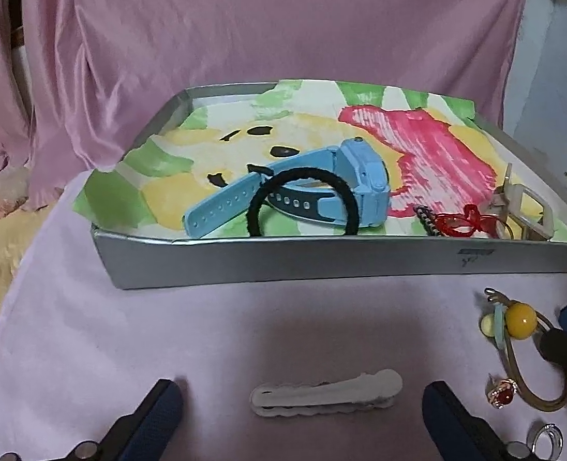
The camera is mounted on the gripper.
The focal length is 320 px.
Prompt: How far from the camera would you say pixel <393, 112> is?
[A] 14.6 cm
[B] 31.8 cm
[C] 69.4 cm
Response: B

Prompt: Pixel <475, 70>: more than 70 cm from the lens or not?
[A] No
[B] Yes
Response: B

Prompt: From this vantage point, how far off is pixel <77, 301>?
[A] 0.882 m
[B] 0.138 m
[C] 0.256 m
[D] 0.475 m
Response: B

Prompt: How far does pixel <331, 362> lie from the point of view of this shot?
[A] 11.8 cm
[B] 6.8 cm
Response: A

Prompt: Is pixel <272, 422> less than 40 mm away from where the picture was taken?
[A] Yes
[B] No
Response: B

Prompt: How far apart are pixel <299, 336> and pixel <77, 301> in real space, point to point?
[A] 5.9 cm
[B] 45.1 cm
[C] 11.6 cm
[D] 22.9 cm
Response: C

